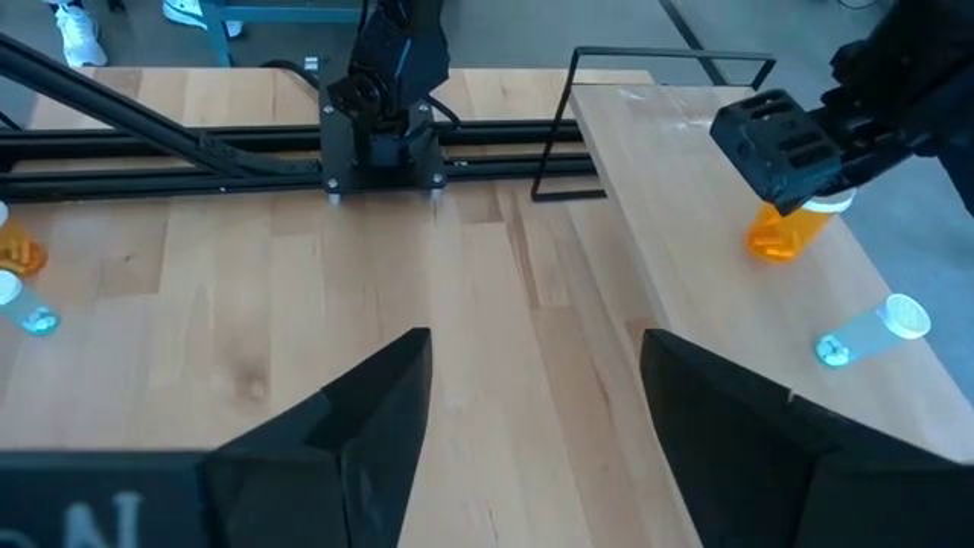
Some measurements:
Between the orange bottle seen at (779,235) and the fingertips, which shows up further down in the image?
the fingertips
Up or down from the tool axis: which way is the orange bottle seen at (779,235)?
down
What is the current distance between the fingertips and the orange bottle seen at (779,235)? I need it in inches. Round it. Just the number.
13
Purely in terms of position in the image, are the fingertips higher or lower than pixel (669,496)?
higher
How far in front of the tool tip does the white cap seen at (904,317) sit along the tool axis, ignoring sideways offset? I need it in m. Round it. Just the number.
0.16
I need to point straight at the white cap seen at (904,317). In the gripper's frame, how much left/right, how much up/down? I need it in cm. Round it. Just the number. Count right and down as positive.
[+23, +7]
